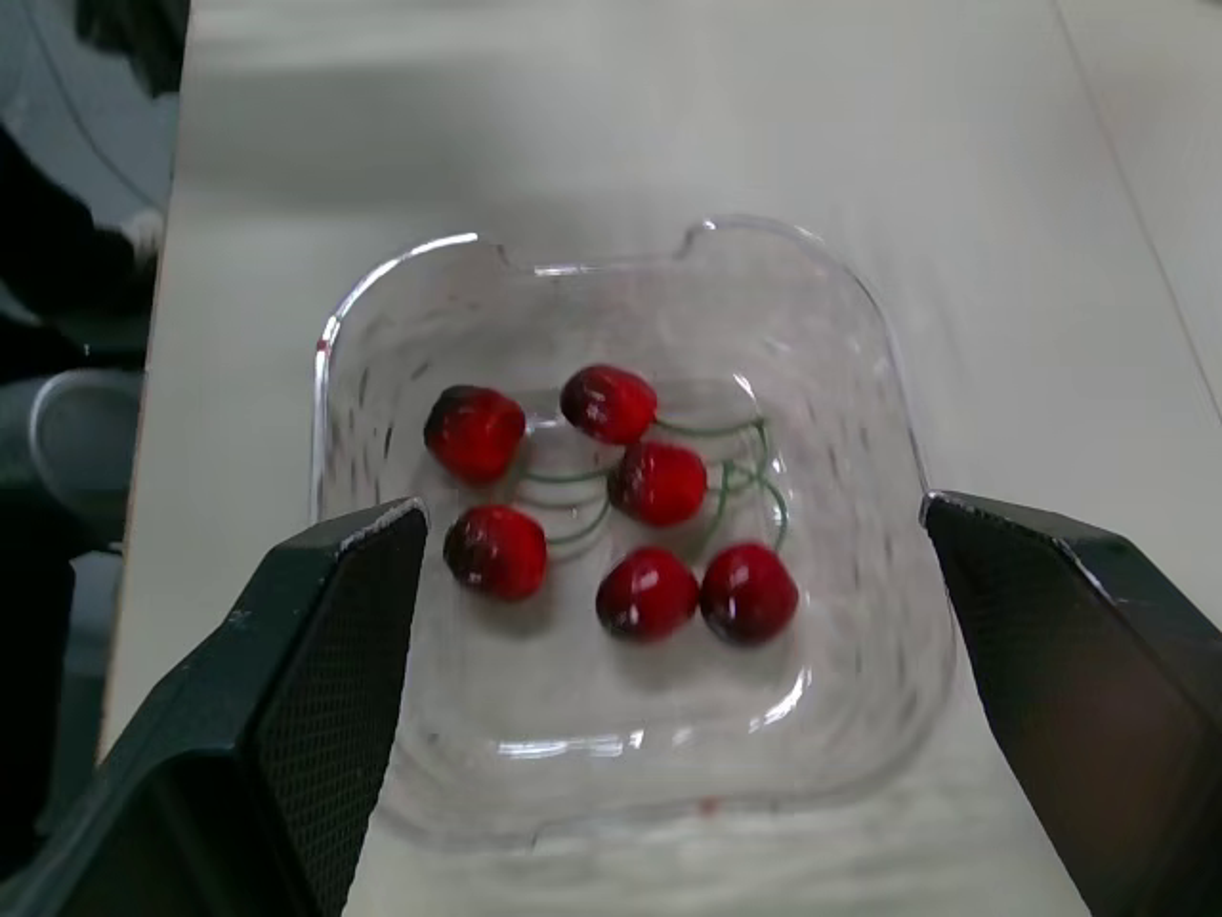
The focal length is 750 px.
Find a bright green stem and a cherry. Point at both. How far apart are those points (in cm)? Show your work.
Bright green stem: at (566, 539), depth ≈ 24.9 cm
Cherry: at (493, 553), depth ≈ 22.9 cm
Gap in the image plane ≈ 2.1 cm
Depth gap = 24.9 − 22.9 = 2.0 cm
Distance = √(gap in the image plane² + depth gap²) = √(2.1² + 2.0²) = 2.9 cm
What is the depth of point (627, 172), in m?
0.302
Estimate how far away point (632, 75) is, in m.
0.320
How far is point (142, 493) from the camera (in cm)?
25.5
